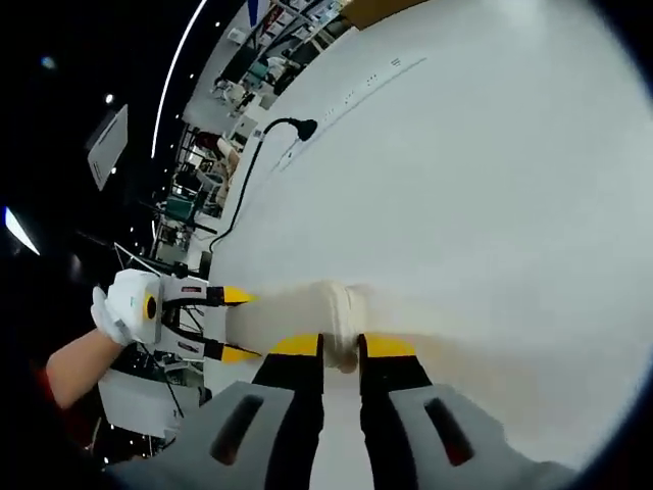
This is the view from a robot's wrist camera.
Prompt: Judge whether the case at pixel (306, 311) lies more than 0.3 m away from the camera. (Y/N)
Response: N

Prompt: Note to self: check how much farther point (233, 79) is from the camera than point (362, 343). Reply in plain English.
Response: The depth offset of point (233, 79) relative to point (362, 343) is 2.663 m.

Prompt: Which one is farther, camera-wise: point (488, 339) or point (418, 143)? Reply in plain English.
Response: Comparing point (488, 339) with point (418, 143), the object at greater depth is point (418, 143).

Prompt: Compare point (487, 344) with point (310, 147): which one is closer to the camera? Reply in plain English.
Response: Of point (487, 344) and point (310, 147), the lower depth value goes to point (487, 344).

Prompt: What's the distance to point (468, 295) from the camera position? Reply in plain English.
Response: In camera coordinates, point (468, 295) has a depth of 0.099 m.

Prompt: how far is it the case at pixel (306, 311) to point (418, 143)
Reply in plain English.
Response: The vector from the case at pixel (306, 311) to point (418, 143) has a length of 0.157 m.

